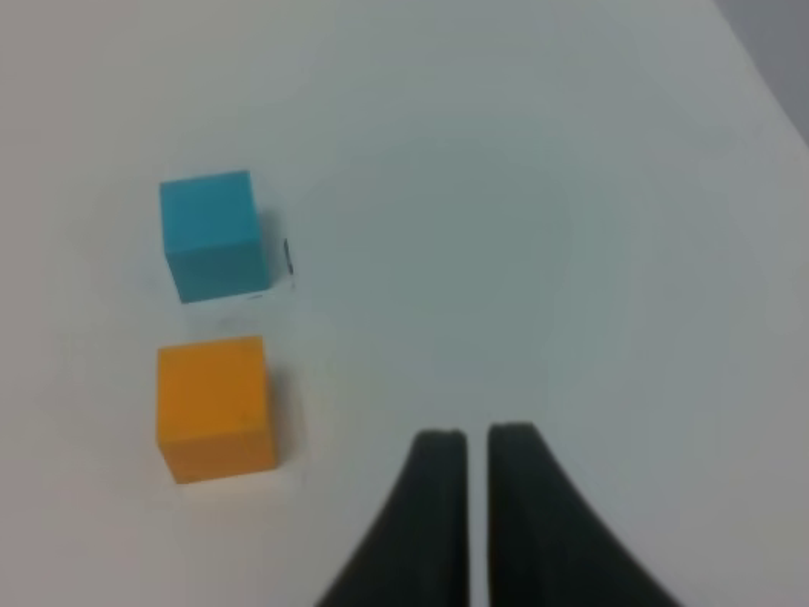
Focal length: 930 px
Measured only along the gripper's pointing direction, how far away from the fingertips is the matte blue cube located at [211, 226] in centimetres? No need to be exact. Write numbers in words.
twenty-eight centimetres
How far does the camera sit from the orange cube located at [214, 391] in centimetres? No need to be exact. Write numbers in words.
thirty-six centimetres
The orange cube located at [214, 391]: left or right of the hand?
left
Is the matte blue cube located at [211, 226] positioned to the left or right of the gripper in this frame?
left
